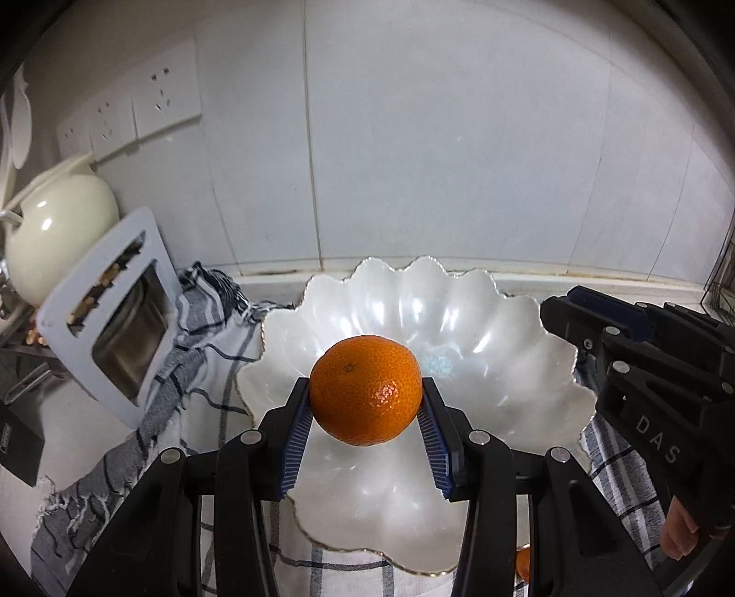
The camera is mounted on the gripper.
quick q: the spot at pixel [547, 107] under 9.8 centimeters from the cam? (Y/N)
N.
The spot at pixel [310, 83] and the spot at pixel [436, 82]: distance?
roughly 11.3 centimeters
Which one is closer up, the spot at pixel [155, 211] or the spot at pixel [257, 113]?
It's the spot at pixel [257, 113].
distance camera the spot at pixel [529, 419]
I'd estimate 21.1 centimeters.
distance from camera to the spot at pixel [436, 82]?
Roughly 18.6 centimeters from the viewpoint.
What's the range from the camera to the spot at pixel [310, 83]?
Its depth is about 18.7 centimeters.
